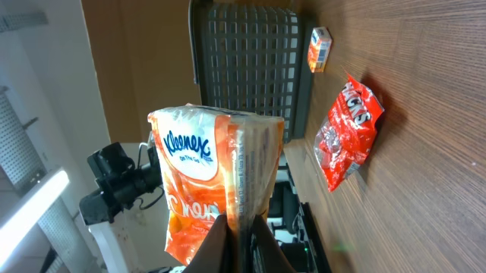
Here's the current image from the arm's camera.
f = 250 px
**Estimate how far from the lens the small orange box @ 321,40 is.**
45.8 centimeters

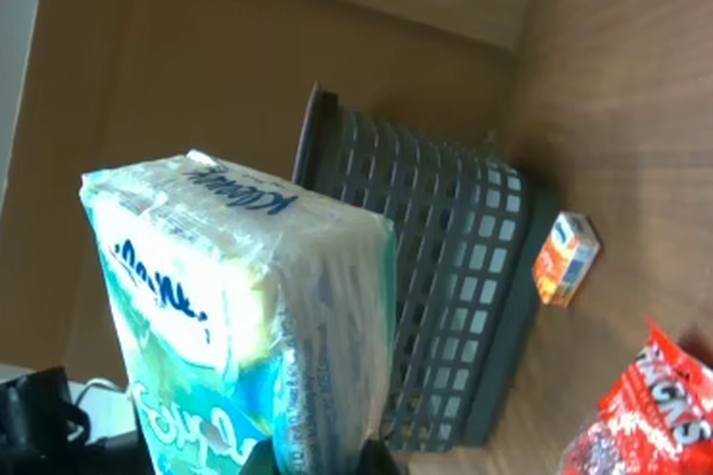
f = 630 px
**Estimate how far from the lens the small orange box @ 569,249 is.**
55.3 centimeters

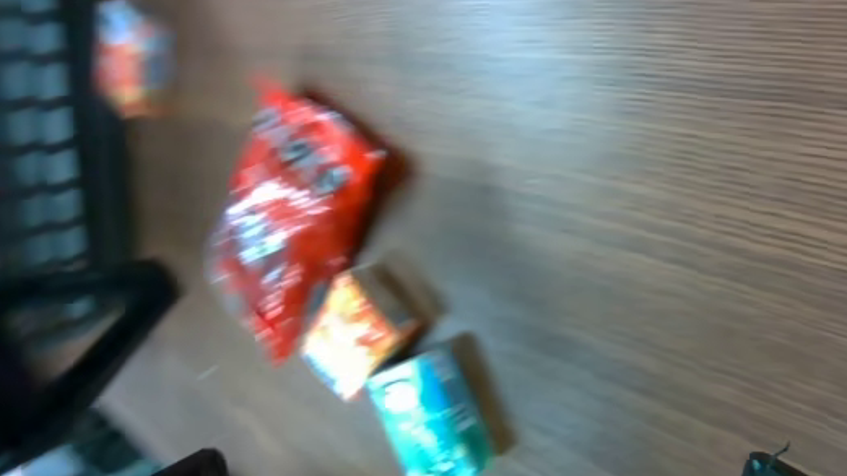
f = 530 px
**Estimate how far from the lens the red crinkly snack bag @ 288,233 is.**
31.3 centimeters

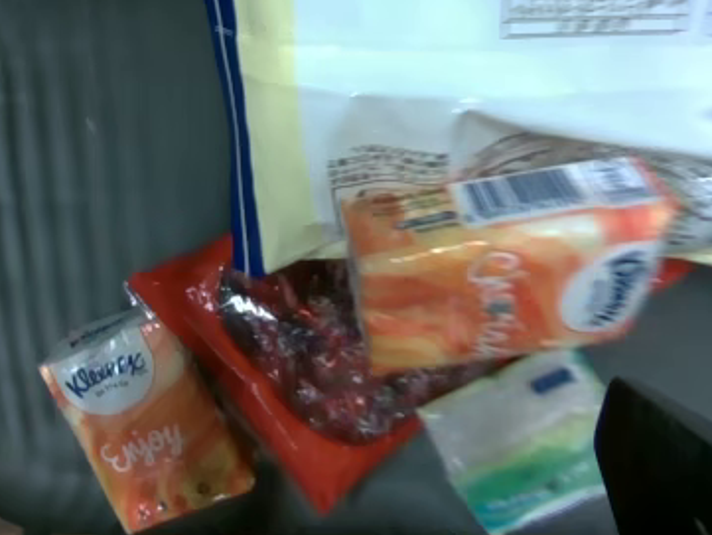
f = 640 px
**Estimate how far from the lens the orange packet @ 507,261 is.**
15.2 centimeters

